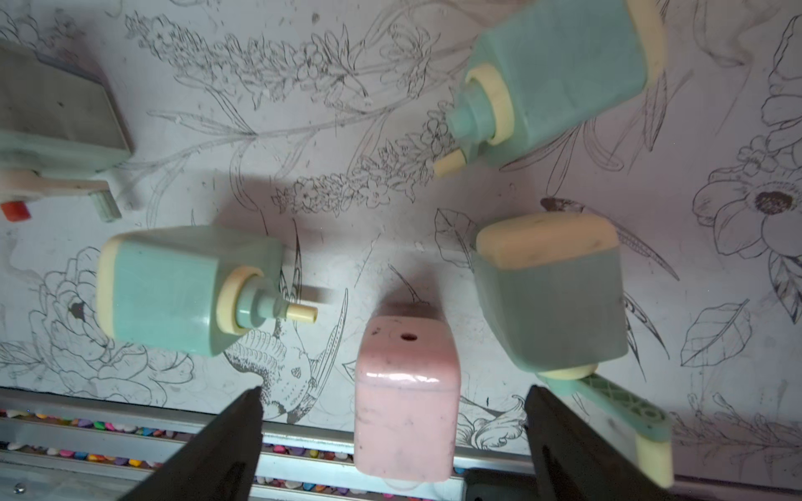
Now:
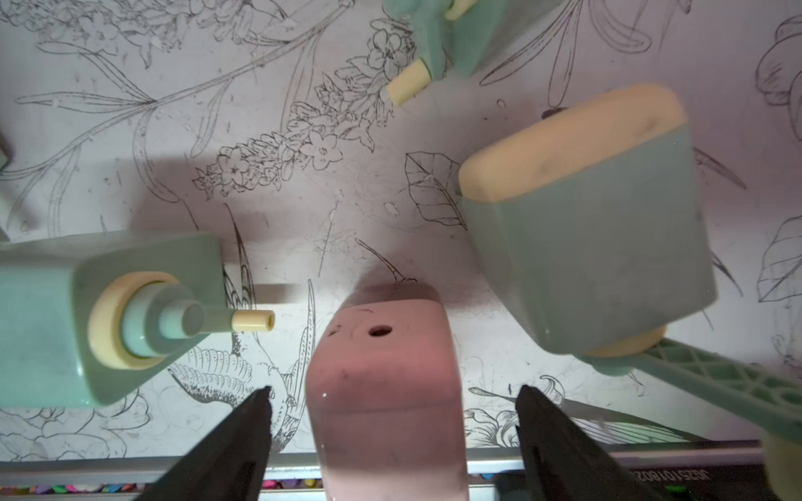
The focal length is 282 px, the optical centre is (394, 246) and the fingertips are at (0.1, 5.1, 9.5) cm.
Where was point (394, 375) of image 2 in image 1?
[421, 367]
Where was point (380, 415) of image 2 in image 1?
[407, 392]
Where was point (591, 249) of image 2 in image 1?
[554, 309]
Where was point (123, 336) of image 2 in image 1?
[236, 310]
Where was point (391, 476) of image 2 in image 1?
[406, 437]
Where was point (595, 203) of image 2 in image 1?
[560, 282]
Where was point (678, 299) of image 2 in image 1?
[604, 349]
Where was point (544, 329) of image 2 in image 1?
[520, 352]
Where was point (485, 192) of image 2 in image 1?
[495, 260]
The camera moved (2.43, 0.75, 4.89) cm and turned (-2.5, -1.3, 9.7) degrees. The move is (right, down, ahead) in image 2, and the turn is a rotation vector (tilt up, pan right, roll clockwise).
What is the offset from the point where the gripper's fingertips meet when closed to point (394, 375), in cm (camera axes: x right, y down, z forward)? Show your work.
Same point in image 1: (421, 367)
Lens distortion: small
Without the rotation = (421, 367) rotated by (2.5, 1.3, -9.7) degrees = (446, 346)
Shift in x = 446 - 394 = 52 px
Pixels from centre = 446 - 394 = 52 px
Depth = (focal length * move right - pixels from centre * move ahead) / shift = (282 * 2.43 - 52 * 4.89) / 52 = (685.26 - 254.28) / 52 = 430.98 / 52 = 8.3 cm
Right of the camera: about 0.0 cm
Down from the camera: about 3.5 cm
Offset = (right, down, depth) - fingertips = (0.0, 3.5, 8.3) - (0.1, 5.1, 9.5) = (-0.1, -1.6, -1.2) cm
Would the fingertips close on that exact spot? no
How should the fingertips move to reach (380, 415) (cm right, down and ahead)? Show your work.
Same point in image 1: (407, 392)
Lens distortion: small
Without the rotation = (407, 392) rotated by (2.5, 1.3, -9.7) degrees = (436, 372)
Shift in x = 436 - 380 = 56 px
Pixels from centre = 436 - 394 = 42 px
Depth = (focal length * move right - pixels from centre * move ahead) / shift = (282 * 2.43 - 42 * 4.89) / 56 = (685.26 - 205.38) / 56 = 479.88 / 56 = 8.6 cm
Right of the camera: about -0.4 cm
Down from the camera: about 4.8 cm
Offset = (right, down, depth) - fingertips = (-0.4, 4.8, 8.6) - (0.1, 5.1, 9.5) = (-0.5, -0.3, -0.9) cm
Would the fingertips close on that exact spot? yes
